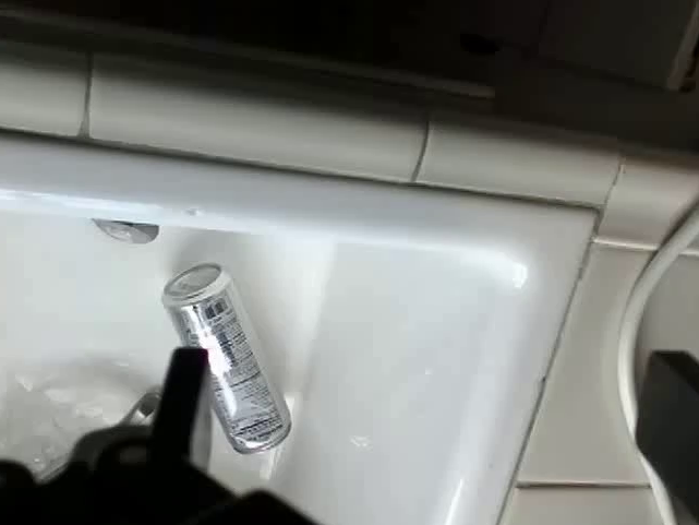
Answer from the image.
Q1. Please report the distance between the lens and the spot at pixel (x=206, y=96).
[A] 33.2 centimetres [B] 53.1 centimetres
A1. [A]

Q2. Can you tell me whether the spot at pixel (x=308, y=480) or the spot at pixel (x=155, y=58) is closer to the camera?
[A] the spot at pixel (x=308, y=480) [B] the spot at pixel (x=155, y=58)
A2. [B]

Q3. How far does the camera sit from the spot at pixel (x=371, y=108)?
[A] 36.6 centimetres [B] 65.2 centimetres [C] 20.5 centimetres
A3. [A]

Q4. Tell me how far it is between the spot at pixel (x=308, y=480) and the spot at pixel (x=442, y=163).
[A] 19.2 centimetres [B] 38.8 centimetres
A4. [B]

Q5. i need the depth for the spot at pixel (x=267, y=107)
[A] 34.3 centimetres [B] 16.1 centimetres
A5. [A]

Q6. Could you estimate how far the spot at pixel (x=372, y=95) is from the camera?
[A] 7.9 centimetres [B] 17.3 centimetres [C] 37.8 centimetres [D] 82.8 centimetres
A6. [C]

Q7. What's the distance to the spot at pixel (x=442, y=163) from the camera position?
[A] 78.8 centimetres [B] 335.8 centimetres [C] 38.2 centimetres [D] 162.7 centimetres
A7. [C]

